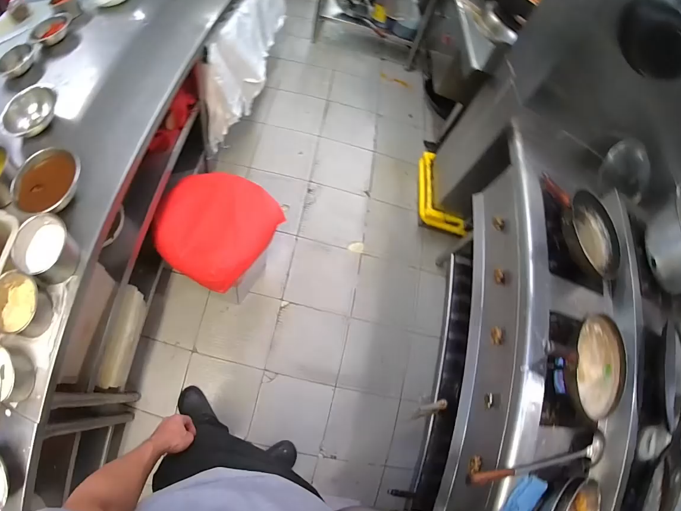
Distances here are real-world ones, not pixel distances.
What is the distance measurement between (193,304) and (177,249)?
43.3 centimetres

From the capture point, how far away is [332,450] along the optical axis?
1.31 m

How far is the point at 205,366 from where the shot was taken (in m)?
1.30

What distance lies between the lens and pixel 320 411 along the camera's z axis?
4.471 feet

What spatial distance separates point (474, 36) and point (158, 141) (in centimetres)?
134.5

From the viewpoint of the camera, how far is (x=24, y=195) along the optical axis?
53.2 centimetres

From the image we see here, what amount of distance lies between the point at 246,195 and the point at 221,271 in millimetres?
275

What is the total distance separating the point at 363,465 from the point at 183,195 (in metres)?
1.24

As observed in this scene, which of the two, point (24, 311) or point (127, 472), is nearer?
point (127, 472)

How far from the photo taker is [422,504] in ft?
3.79

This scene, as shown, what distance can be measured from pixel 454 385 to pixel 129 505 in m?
1.21

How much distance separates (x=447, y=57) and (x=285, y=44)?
1090 millimetres

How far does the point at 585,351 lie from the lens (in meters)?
0.79

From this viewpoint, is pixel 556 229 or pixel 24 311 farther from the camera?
pixel 556 229

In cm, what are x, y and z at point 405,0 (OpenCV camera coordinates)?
(47.2, -147.9, 175.2)

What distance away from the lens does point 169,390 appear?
1.23 metres

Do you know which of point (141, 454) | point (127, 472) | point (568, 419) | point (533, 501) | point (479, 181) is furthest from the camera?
point (479, 181)

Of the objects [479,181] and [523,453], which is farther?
[479,181]

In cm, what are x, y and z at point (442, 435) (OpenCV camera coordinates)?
(42.4, 67.1, 124.8)

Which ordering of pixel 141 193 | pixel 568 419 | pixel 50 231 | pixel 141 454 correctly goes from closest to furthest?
pixel 141 454
pixel 50 231
pixel 568 419
pixel 141 193

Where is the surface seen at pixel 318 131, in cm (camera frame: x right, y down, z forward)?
(-9.6, -63.2, 179.8)

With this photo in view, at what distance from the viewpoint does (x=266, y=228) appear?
1.14 meters

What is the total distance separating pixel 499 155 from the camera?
1.17m
